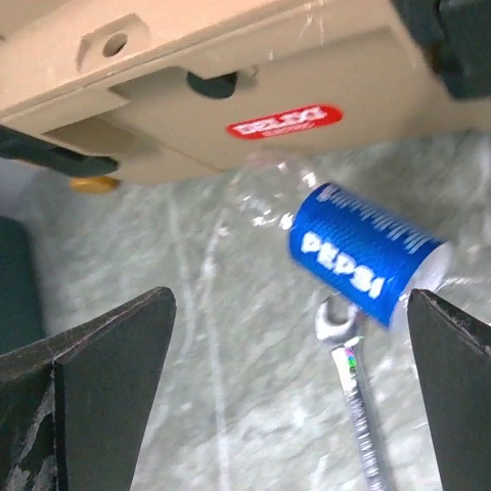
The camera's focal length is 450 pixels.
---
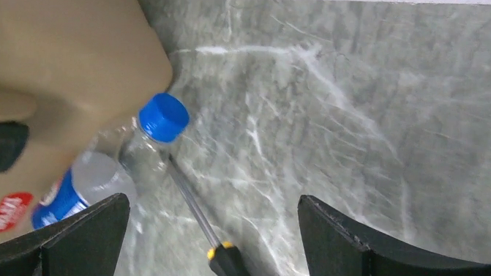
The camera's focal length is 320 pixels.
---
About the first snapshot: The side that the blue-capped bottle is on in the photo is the right.
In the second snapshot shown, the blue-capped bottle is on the left.
